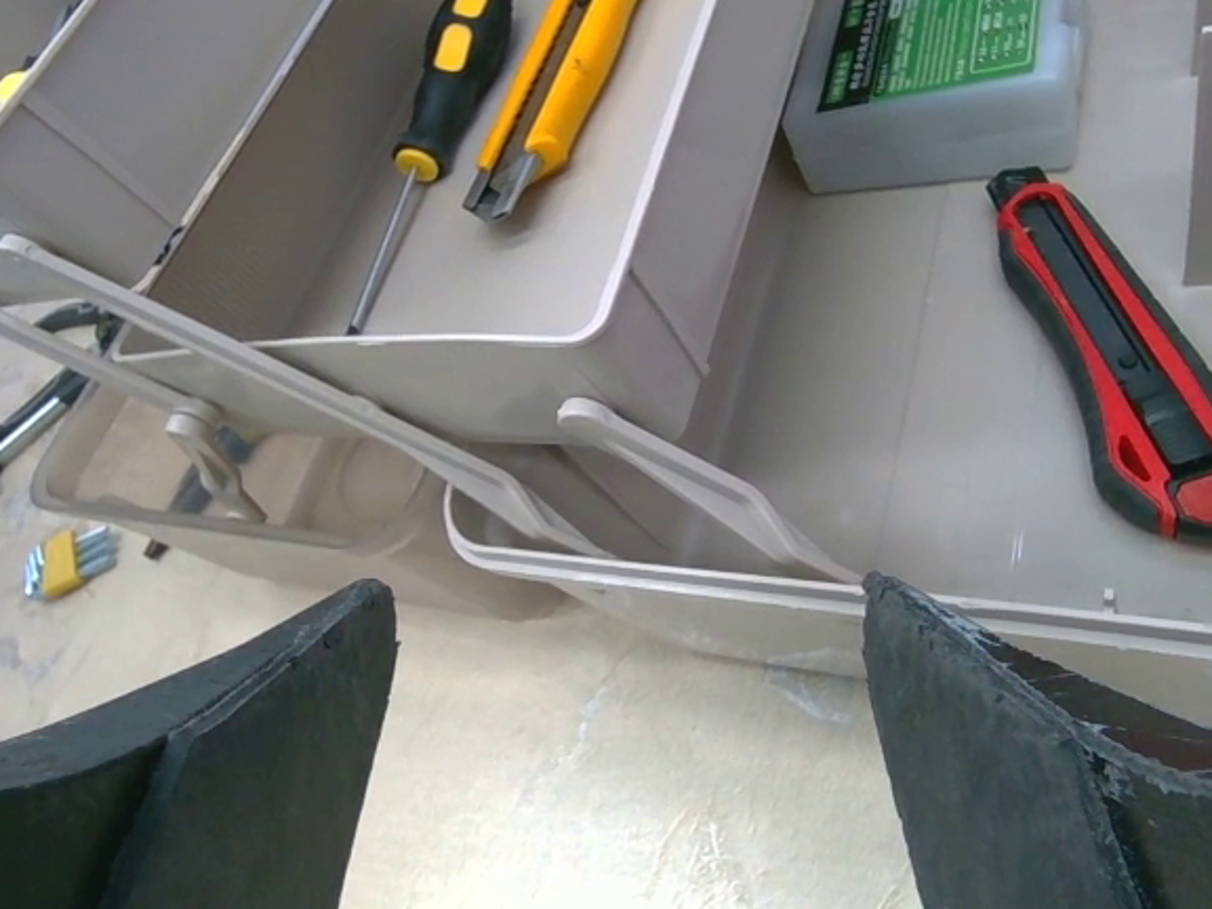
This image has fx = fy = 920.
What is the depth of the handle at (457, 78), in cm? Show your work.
True size ~ 2.2 cm
Endpoints: (425, 68), (489, 89)
Size in pixels = sqrt((489 - 425)**2 + (89 - 68)**2) = 67 px
Depth = focal length * true size / size in pixels = 920 * 2.2 / 67 = 30.2 cm
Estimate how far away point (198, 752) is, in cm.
8.1
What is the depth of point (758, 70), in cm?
22.8
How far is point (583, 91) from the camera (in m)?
0.275
